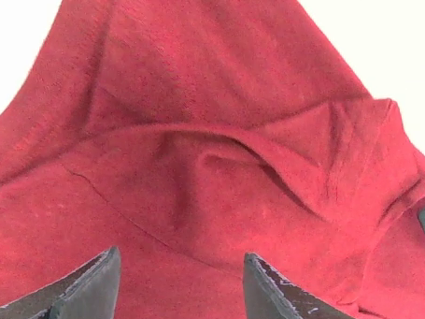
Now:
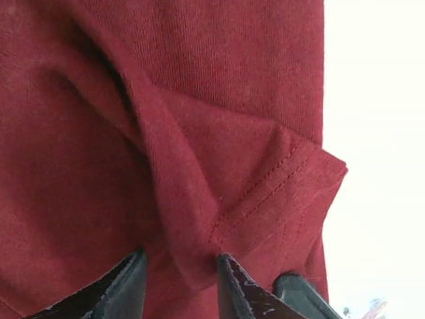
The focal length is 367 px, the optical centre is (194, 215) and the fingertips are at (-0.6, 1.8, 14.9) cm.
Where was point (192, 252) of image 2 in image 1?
[320, 201]
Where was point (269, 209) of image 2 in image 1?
[354, 152]
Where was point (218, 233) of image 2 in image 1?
[330, 182]
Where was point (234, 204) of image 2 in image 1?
[331, 161]
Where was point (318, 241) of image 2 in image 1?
[416, 153]
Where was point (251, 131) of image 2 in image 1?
[315, 116]
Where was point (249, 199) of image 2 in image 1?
[338, 154]
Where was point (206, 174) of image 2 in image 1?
[303, 155]
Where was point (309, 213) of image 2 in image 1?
[387, 139]
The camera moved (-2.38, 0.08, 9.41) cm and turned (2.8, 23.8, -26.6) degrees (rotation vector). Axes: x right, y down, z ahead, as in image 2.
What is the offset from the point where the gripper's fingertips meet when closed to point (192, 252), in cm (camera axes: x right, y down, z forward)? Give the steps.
Match in image 1: (320, 201)
Lens distortion: small
With the camera's turn undone = (320, 201) rotated by (-2.8, -23.8, 26.6) degrees = (157, 240)
Shift in x = 157 − 192 = -35 px
Pixels from centre = 157 − 194 = -37 px
Depth = (focal length × move right − pixels from centre × move ahead) ÷ shift = (367 × (-2.38) − (-37) × 9.41) ÷ (-35) = (-873.46 − (-348.17)) ÷ (-35) = -525.29 ÷ (-35) = 15.0 cm
Right of the camera = (x − centre x) × depth ÷ focal length = (192 − 194) × 15.0 ÷ 367 = -0.1 cm
Down from the camera = (y − centre y) × depth ÷ focal length = (252 − 215) × 15.0 ÷ 367 = 1.5 cm
From the fingertips = (right, down, depth) − fingertips = (-0.1, 1.5, 15.0) − (-0.6, 1.8, 14.9) = (0.5, -0.3, 0.1) cm
Would the fingertips close on that exact spot? yes
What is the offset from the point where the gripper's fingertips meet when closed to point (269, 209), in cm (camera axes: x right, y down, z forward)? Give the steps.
Match in image 1: (354, 152)
Lens distortion: small
With the camera's turn undone = (354, 152) rotated by (-2.8, -23.8, 26.6) degrees = (203, 213)
Shift in x = 203 − 269 = -66 px
Pixels from centre = 203 − 194 = 9 px
Depth = (focal length × move right − pixels from centre × move ahead) ÷ shift = (367 × (-2.38) − 9 × 9.41) ÷ (-66) = (-873.46 − 84.69) ÷ (-66) = -958.15 ÷ (-66) = 14.5 cm
Right of the camera = (x − centre x) × depth ÷ focal length = (269 − 194) × 14.5 ÷ 367 = 3.0 cm
Down from the camera = (y − centre y) × depth ÷ focal length = (209 − 215) × 14.5 ÷ 367 = -0.2 cm
From the fingertips = (right, down, depth) − fingertips = (3.0, -0.2, 14.5) − (-0.6, 1.8, 14.9) = (3.6, -2.0, -0.4) cm
Would the fingertips close on that exact spot? maybe
